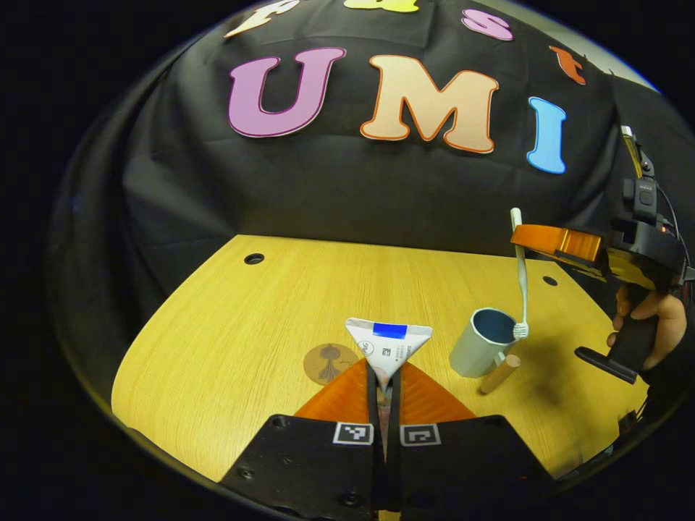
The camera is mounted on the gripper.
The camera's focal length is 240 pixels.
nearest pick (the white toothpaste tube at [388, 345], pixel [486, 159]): The white toothpaste tube at [388, 345].
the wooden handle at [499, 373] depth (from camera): 193 millimeters.
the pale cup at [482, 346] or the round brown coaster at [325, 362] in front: The pale cup.
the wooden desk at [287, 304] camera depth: 417 millimeters.
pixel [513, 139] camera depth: 408 millimeters.
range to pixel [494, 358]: 214 millimeters.
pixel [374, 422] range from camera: 70 millimeters.
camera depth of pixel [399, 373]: 113 millimeters.
